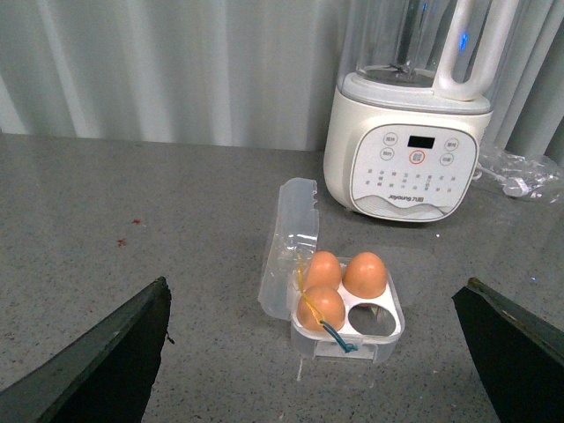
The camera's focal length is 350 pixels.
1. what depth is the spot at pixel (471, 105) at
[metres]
Around 0.417 metres.
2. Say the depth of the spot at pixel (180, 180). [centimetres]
Roughly 59.1 centimetres from the viewpoint.
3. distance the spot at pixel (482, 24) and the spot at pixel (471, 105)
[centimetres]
That's roughly 9.2 centimetres.
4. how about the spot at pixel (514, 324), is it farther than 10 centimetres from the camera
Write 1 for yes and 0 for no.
0
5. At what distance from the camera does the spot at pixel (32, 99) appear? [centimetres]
68.3 centimetres.
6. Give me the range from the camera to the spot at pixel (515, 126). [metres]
Roughly 0.685 metres from the viewpoint.
